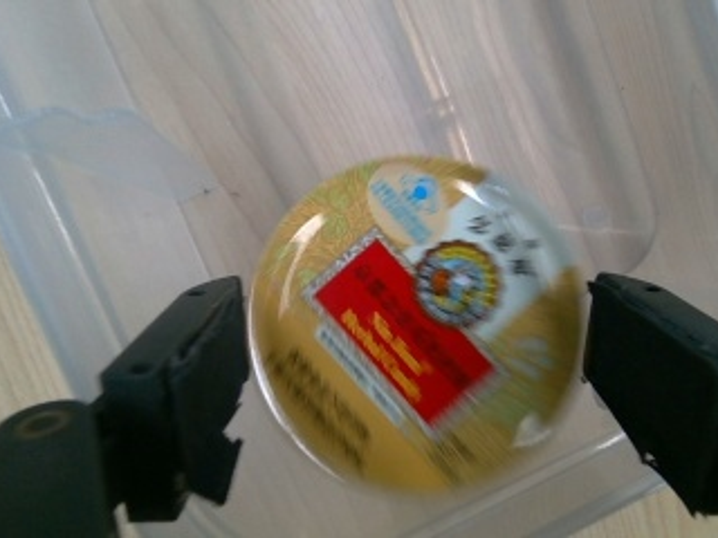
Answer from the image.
Can the camera see the round golden tin right now? Yes or no? Yes.
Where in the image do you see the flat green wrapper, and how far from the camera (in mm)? I can't find the flat green wrapper in this picture.
